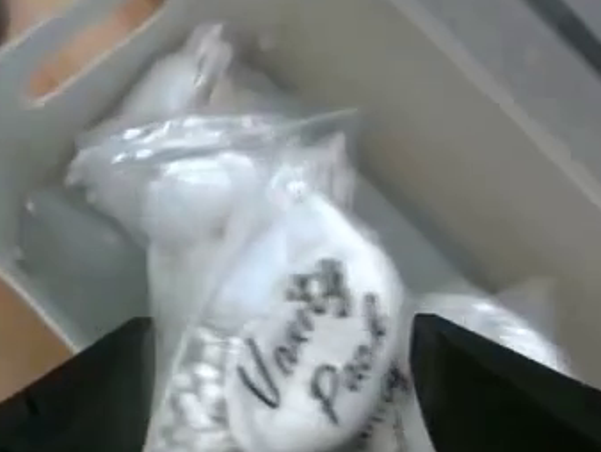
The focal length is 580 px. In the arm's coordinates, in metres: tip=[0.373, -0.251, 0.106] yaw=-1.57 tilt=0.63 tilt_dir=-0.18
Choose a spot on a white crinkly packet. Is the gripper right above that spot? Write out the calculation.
White crinkly packet: at (280, 351)
Spot straight below the gripper: (258, 363)
Error right in the picture ≈ 0.005 m
Error up in the picture ≈ 0.003 m
Picture right, in the arm's axes = (cos(yaw), sin(yaw)) = (cos(-1.57), sin(-1.57)) = (0.001, -1.000)
Picture up, in the arm's axes = (-sin(yaw), cos(yaw)) = (1.000, 0.001)
Move = error right × picture right + error up × picture up = 0.005 × (0.001, -1.000) + 0.003 × (1.000, 0.001) = (0.003, -0.005) m
New position = tip + move = (0.373, -0.251) + (0.003, -0.005) = (0.376, -0.256) m
Distance to move = √(0.003² + (-0.005)²) = 0.006 m
Lined up (within 0.02 m)? 0.006 < 0.02, so yes
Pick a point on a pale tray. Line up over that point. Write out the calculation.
Pale tray: at (15, 130)
Spot straight below the gripper: (258, 363)
Error right in the picture ≈ -0.071 m
Error up in the picture ≈ 0.066 m
Picture right, in the arm's axes = (cos(yaw), sin(yaw)) = (cos(-1.57), sin(-1.57)) = (0.001, -1.000)
Picture up, in the arm's axes = (-sin(yaw), cos(yaw)) = (1.000, 0.001)
Move = error right × picture right + error up × picture up = -0.071 × (0.001, -1.000) + 0.066 × (1.000, 0.001) = (0.066, 0.071) m
New position = tip + move = (0.373, -0.251) + (0.066, 0.071) = (0.439, -0.180) m
Distance to move = √(0.066² + 0.071²) = 0.097 m
Lined up already (within 0.02 m)? 0.097 ≥ 0.02, so no
